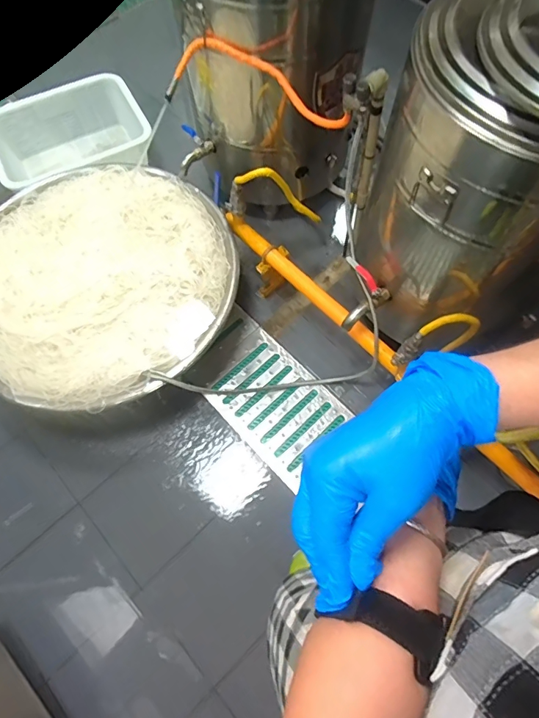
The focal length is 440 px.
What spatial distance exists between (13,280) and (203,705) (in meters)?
1.252

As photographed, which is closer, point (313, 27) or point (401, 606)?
point (401, 606)

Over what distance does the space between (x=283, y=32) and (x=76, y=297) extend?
89.2cm

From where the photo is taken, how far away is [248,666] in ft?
3.624

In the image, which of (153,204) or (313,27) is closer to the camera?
(313,27)

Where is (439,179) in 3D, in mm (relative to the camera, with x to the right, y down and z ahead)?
(317, -335, 816)

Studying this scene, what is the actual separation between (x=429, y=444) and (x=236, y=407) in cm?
113.6

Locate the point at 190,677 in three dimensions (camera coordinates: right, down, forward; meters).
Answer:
(-0.195, 0.787, 1.080)

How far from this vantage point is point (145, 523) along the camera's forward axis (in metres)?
1.243

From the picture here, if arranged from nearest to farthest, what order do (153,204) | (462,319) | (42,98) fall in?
1. (462,319)
2. (153,204)
3. (42,98)

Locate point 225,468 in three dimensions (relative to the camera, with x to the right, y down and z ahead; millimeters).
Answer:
(-130, 324, 1298)

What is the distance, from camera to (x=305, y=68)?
1.159 metres

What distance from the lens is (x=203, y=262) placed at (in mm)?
1316

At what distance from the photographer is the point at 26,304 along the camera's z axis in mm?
1260

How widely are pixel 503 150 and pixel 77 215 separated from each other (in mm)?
1206

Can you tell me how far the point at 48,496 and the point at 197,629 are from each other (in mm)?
629

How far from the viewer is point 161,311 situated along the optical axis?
4.087 feet

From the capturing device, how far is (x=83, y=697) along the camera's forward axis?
1.084 meters

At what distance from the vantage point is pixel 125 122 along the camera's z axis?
70.02 inches

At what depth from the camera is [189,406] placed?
1353 mm

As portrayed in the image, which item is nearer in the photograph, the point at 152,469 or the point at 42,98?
the point at 152,469

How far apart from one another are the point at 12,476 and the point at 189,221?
97.4cm

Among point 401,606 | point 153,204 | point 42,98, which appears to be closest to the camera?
point 401,606
